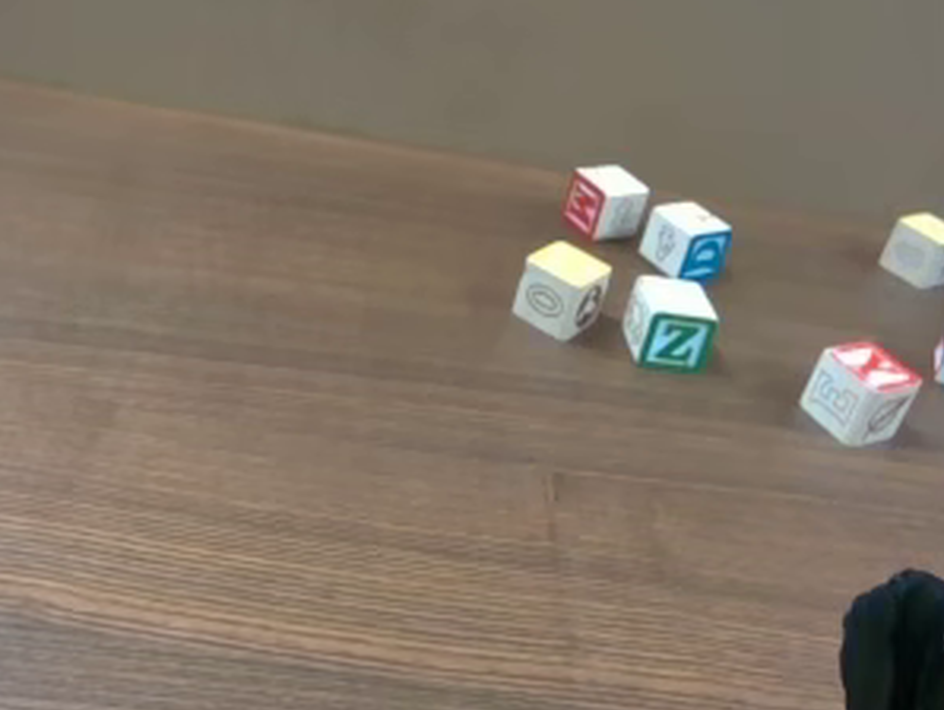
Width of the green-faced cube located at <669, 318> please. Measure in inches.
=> About 1.5 inches.
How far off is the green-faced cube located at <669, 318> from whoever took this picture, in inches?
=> About 17.6 inches.
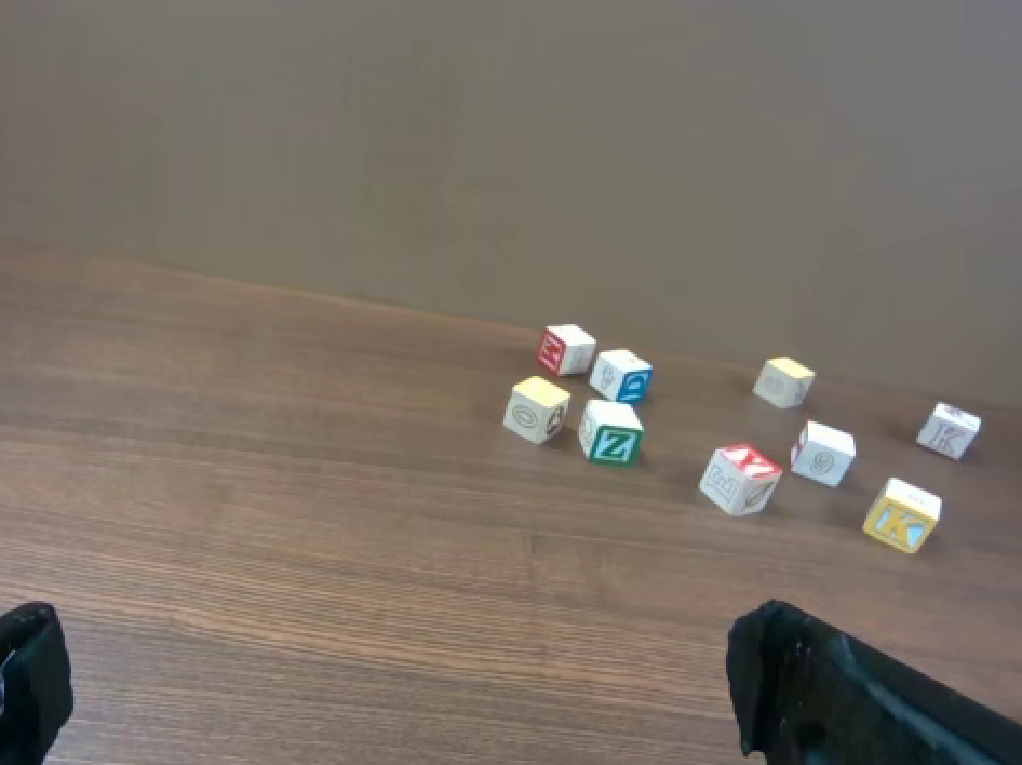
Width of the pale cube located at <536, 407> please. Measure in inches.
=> About 1.4 inches.
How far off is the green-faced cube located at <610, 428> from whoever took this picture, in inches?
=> About 17.6 inches.
